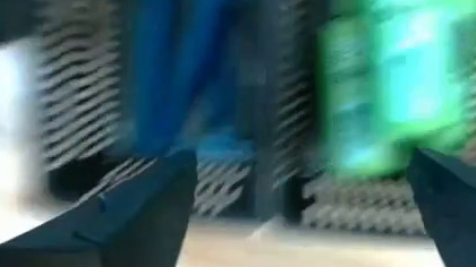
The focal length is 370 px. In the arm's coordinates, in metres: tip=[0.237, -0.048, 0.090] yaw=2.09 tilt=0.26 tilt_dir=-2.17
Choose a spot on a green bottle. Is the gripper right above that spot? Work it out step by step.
Green bottle: at (397, 51)
Spot straight below the gripper: (315, 123)
Error right in the image ≈ 0.037 m
Error up in the image ≈ 0.036 m
Image right, in the arm's axes = (cos(yaw), sin(yaw)) = (cos(2.09), sin(2.09)) = (-0.496, 0.868)
Image up, in the arm's axes = (-sin(yaw), cos(yaw)) = (-0.868, -0.496)
Move = error right × image right + error up × image up = 0.037 × (-0.496, 0.868) + 0.036 × (-0.868, -0.496) = (-0.050, 0.014) m
Goal = tip + move = (0.237, -0.048) + (-0.050, 0.014) = (0.187, -0.034) m
Length of the move = √((-0.050)² + 0.014²) = 0.052 m
Lined up (within 0.02 m)? 0.052 ≥ 0.02, so no
